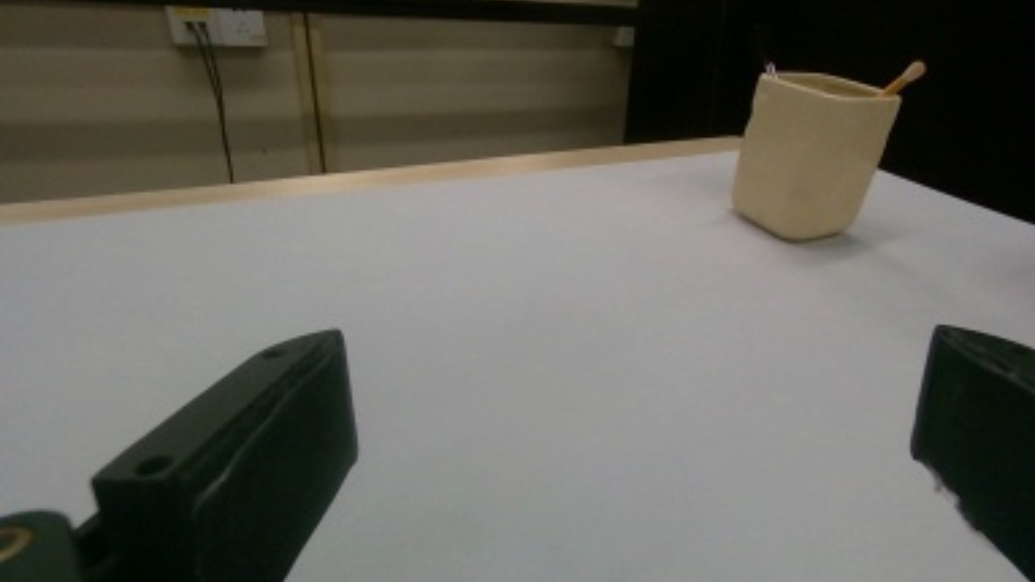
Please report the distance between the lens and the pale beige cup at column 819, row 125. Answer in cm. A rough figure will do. 40 cm, roughly.
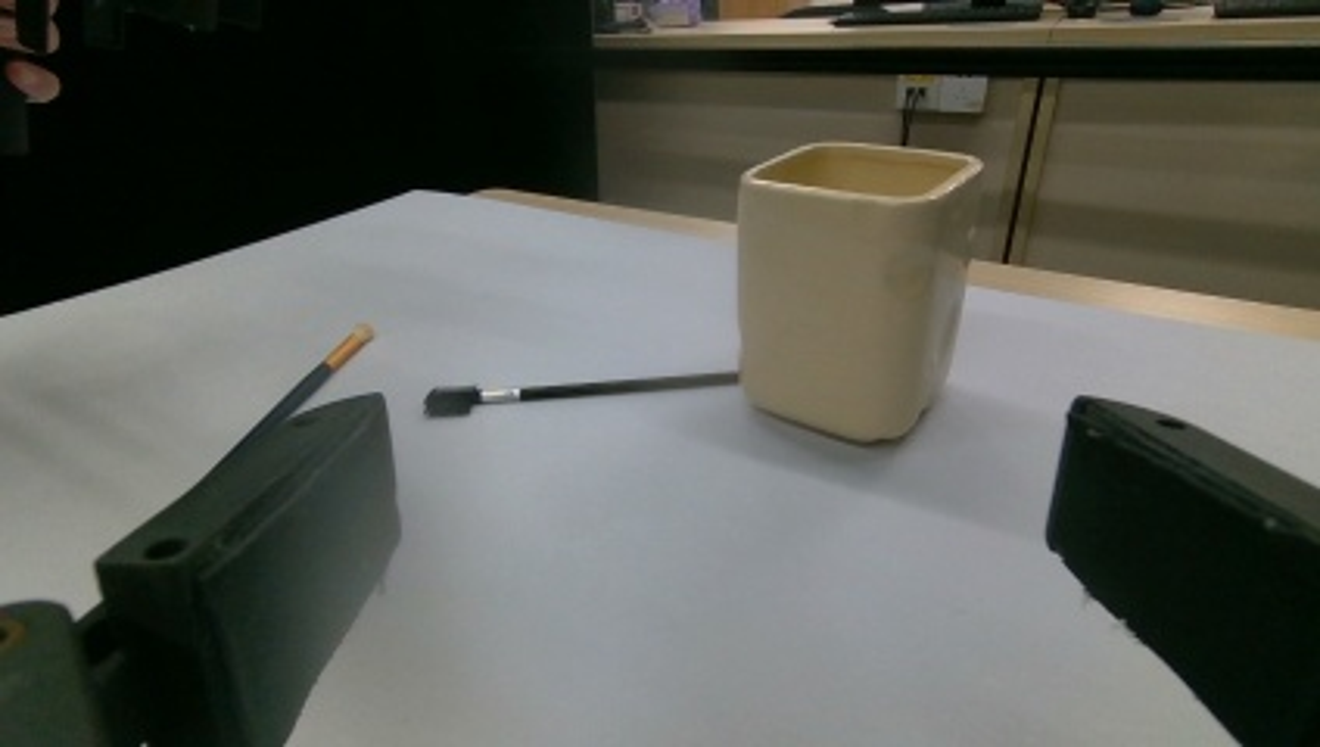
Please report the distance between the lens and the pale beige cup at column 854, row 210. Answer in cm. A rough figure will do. 24 cm, roughly.
